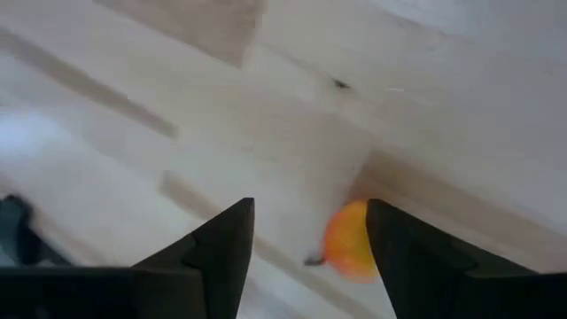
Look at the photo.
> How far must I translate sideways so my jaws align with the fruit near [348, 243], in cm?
right 1.5
